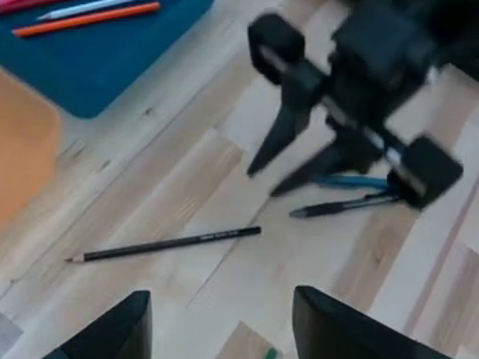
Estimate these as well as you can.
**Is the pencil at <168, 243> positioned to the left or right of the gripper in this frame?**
Left

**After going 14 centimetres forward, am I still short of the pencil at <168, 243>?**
Yep

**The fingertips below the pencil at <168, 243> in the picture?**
Yep

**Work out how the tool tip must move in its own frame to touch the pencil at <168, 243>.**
Left 2.1 centimetres; down 9.2 centimetres; forward 27.3 centimetres

